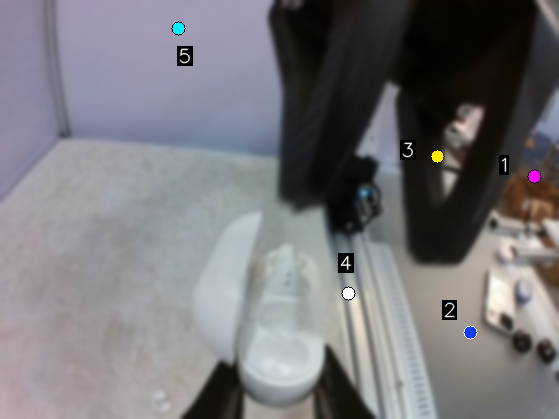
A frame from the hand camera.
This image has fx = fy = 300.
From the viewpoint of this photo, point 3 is 3 inches away.
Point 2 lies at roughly 16 inches from the camera.
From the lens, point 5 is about 23 inches away.
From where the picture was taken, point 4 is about 18 inches away.
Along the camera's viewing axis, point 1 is 86 inches out.
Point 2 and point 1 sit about 114 inches from each other.
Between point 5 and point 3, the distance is 27 inches.
